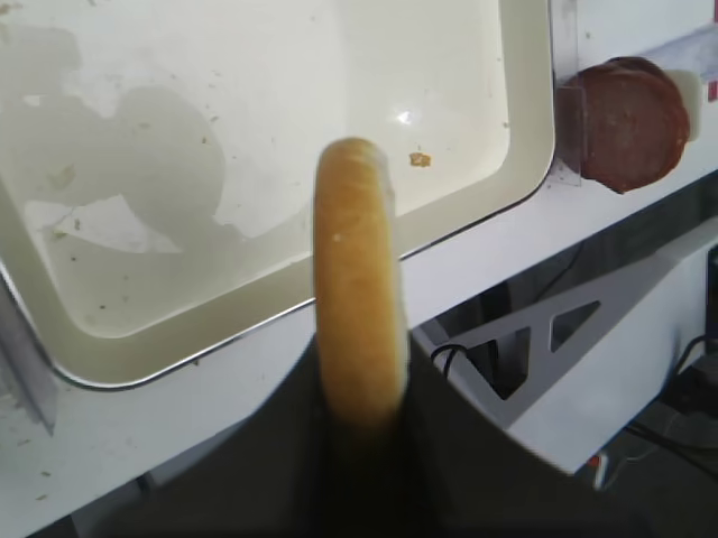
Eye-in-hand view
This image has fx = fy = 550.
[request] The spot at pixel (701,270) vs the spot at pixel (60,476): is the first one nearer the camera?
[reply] No.
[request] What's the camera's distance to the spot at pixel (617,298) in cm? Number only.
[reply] 42.7
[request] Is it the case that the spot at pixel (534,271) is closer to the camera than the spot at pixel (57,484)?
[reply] No.
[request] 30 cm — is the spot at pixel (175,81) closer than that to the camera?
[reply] Yes.
